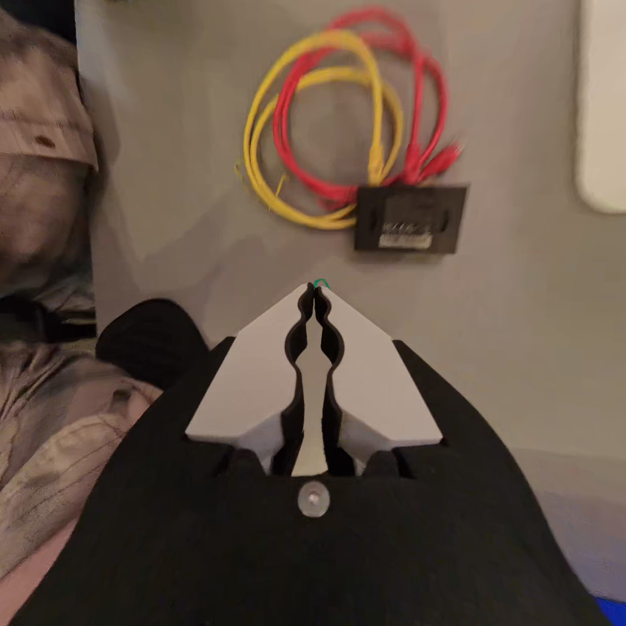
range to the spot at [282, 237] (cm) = 27.2
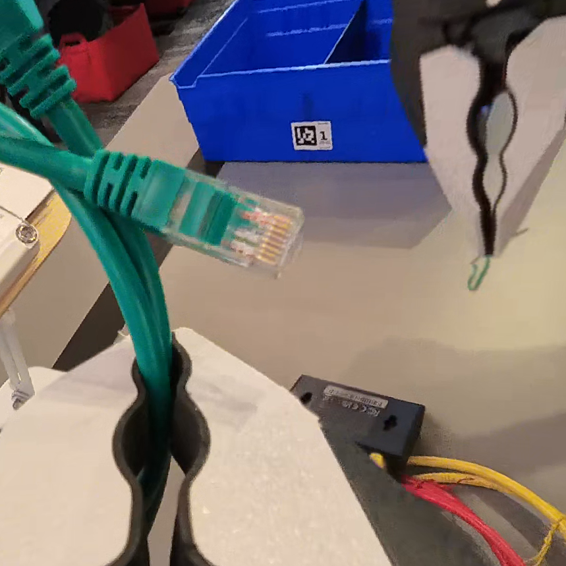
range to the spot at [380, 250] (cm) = 50.3
